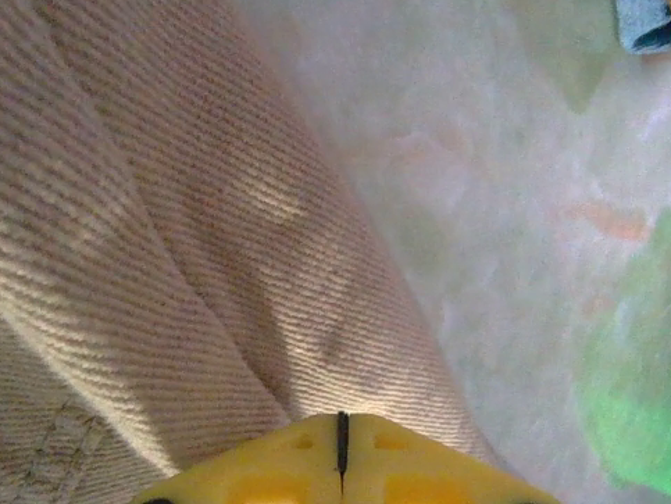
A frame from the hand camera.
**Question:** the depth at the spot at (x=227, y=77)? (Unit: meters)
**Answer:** Looking through the camera, the spot at (x=227, y=77) is about 0.093 m away.

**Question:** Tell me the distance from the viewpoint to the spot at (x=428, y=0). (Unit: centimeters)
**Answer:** The distance between the lens and the spot at (x=428, y=0) is 12.4 cm.

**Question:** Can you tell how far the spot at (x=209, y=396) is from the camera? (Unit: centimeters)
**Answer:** Seen from the camera, the spot at (x=209, y=396) lies at a depth of 9.2 cm.

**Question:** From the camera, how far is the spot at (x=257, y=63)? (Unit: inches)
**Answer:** The z-distance from the camera to the spot at (x=257, y=63) is 3.8 in.

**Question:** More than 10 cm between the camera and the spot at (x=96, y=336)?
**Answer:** no

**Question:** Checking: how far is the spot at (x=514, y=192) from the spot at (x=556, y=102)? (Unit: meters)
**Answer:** The distance of the spot at (x=514, y=192) from the spot at (x=556, y=102) is about 0.033 m.

